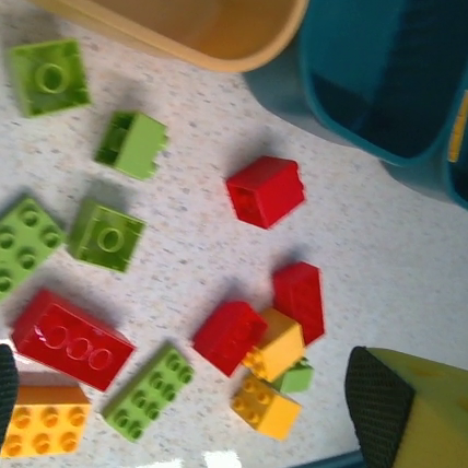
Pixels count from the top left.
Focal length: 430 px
[request] How long is the green lego near 137,406 from one end to the other? Answer in inches.
[reply] 2.4 in.
